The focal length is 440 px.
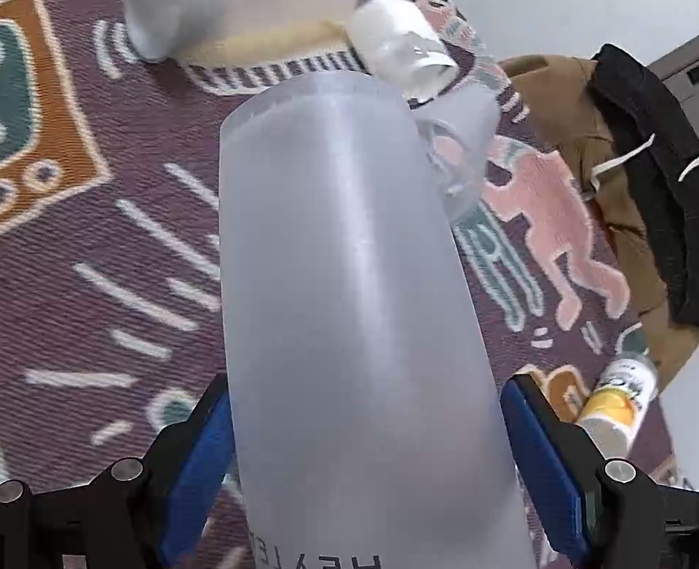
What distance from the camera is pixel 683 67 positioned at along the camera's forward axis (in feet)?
3.430

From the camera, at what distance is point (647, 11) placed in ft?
3.392

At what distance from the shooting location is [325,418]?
87 mm

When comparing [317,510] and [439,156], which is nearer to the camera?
[317,510]

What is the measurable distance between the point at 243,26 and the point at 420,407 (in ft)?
0.933

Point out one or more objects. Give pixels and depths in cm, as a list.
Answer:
- frosted plastic cup [357, 347]: 8.8 cm
- patterned table cloth [3, 218]: 18.1 cm

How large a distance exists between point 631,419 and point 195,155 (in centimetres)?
41.2

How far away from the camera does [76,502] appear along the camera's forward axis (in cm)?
6.8

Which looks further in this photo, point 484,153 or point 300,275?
point 484,153

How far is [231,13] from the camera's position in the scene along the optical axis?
0.242 metres

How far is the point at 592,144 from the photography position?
0.572 m

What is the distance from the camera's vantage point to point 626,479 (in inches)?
2.71

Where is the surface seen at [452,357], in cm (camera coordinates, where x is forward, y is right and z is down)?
(9.5, 2.3, 1.6)

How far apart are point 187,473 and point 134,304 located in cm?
15.8

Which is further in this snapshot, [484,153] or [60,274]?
[484,153]

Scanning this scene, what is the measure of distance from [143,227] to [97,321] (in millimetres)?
58

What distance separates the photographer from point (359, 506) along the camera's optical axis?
0.262 feet

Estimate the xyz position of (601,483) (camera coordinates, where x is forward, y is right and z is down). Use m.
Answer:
(0.070, 0.048, 0.040)
